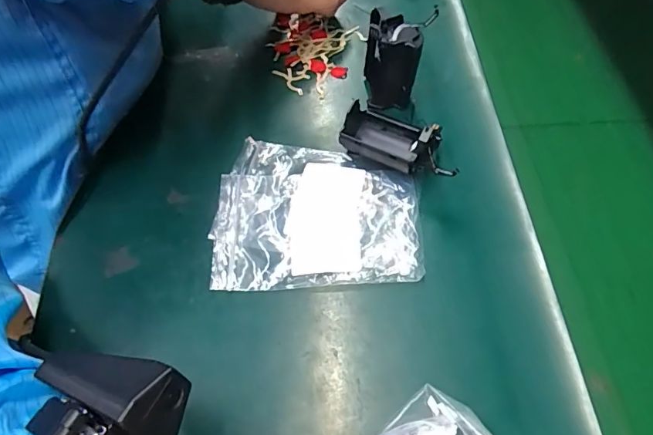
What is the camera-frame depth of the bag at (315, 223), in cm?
34.5
